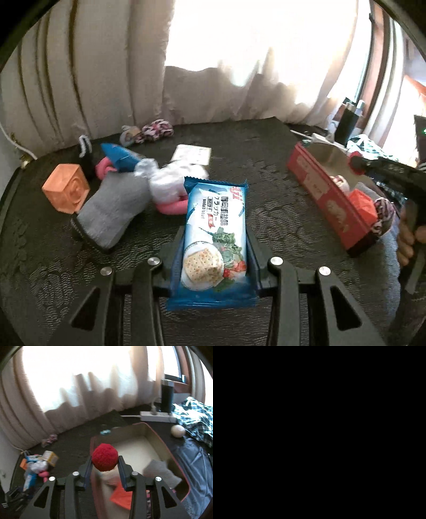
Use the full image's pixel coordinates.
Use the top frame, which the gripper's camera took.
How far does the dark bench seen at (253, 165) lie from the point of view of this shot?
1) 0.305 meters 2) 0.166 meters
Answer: 1
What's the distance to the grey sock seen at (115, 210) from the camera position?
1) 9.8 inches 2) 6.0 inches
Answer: 2
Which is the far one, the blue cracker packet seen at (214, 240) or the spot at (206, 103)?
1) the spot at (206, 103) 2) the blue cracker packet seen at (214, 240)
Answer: 1
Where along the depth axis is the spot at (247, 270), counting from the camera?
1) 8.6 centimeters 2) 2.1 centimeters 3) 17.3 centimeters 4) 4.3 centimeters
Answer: 1
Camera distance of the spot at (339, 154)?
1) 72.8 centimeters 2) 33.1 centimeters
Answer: 2
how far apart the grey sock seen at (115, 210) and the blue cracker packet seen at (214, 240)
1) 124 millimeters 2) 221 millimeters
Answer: 1
